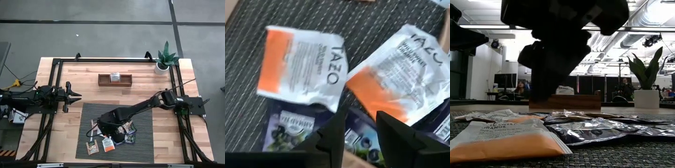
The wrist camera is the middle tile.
Question: Lining up with the tea located at (x=404, y=74) — what's the left/right and up/down move for the gripper?
Answer: 3.4 cm right / 2.2 cm up

Question: Looking down the gripper's axis, how far ahead of the tips is the tea located at (x=404, y=74)?
Answer: Approx. 2.8 cm

